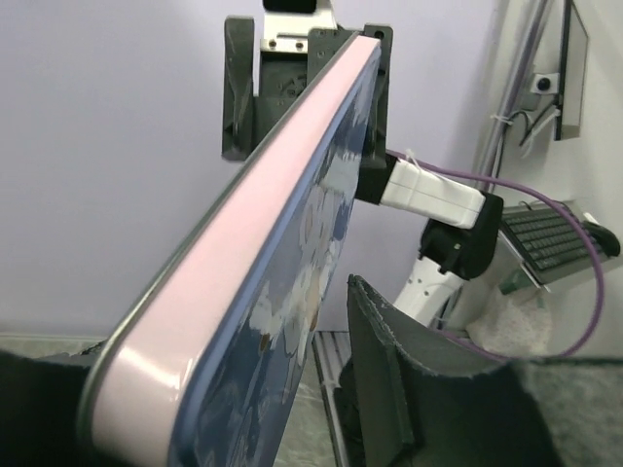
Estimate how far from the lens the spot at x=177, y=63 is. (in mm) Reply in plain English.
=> The range from the camera to the spot at x=177, y=63 is 668 mm.
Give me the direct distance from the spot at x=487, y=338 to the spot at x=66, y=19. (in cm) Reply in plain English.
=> Going straight from the spot at x=487, y=338 to the spot at x=66, y=19 covers 108.7 cm.
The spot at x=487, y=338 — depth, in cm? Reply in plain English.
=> From the lens, the spot at x=487, y=338 is about 93.9 cm away.
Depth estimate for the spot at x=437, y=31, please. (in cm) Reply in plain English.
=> The distance from the camera to the spot at x=437, y=31 is 72.3 cm.
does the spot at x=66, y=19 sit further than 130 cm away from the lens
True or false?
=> False.
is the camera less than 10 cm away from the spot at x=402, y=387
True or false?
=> True.
